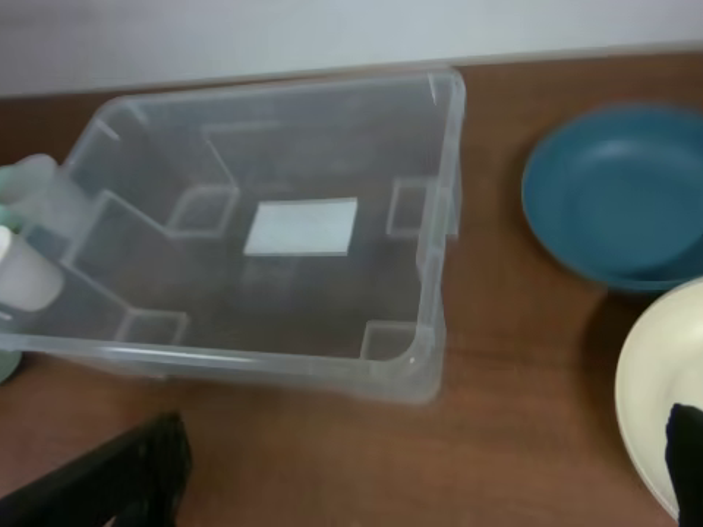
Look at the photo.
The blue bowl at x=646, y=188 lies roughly forty-five centimetres from the fingertips.
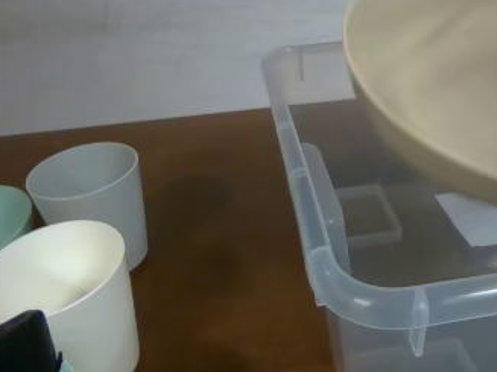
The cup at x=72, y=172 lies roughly thirty-two centimetres from the fingertips.
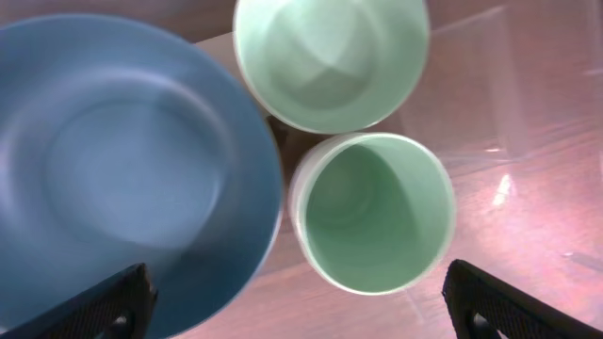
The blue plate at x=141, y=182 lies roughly eighteen centimetres from the fingertips.
